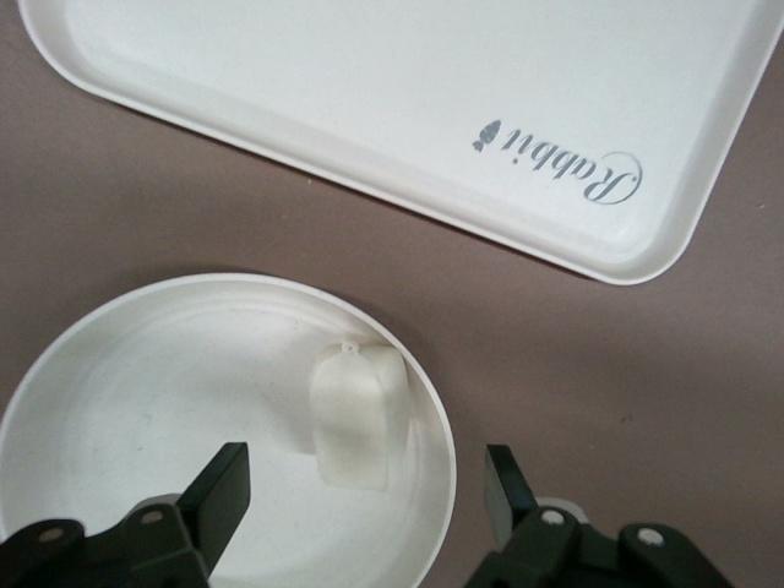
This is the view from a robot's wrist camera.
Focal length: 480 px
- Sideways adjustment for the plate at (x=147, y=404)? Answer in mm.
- Probably 104 millimetres left.
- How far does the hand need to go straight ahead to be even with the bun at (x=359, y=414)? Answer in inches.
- Approx. 1.3 inches.
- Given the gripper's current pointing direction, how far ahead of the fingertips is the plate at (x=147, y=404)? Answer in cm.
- 5.4 centimetres.
